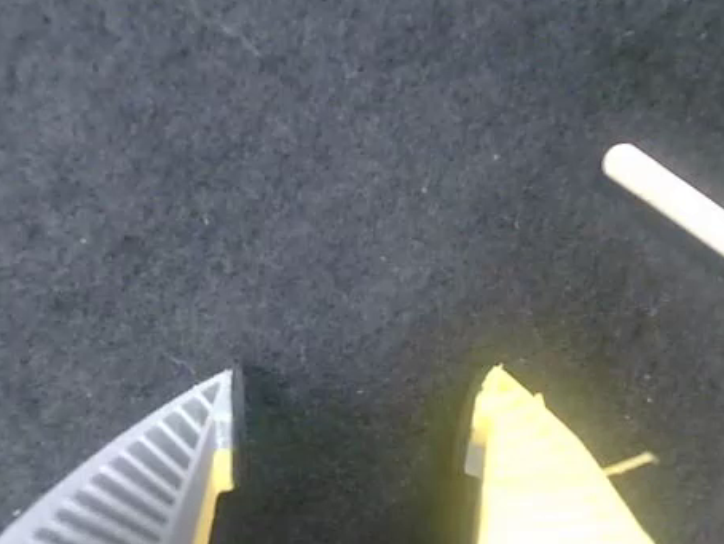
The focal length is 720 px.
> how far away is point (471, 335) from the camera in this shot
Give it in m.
I'd say 0.13 metres.
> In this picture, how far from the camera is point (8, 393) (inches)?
Approximately 5 inches.
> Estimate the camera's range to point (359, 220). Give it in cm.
About 12 centimetres from the camera.
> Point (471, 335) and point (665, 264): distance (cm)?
4 centimetres or so.
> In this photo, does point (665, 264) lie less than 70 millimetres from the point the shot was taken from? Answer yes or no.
no
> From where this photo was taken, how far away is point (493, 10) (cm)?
It's about 12 centimetres away.
